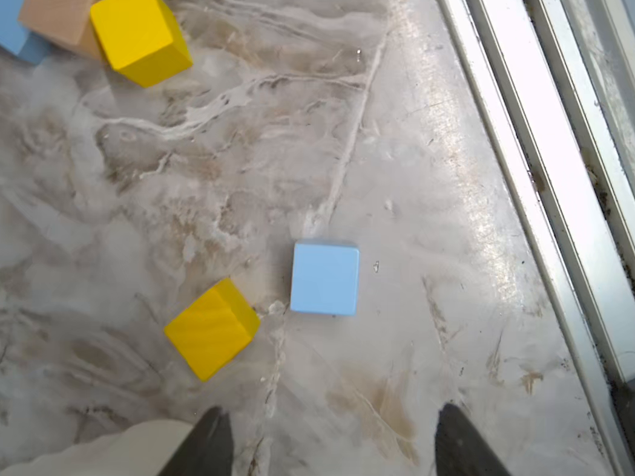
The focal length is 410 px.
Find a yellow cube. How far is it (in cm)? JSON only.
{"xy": [210, 330], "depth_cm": 18.4}
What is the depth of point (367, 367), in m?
0.215
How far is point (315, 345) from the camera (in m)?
0.214
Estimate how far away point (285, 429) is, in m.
0.214
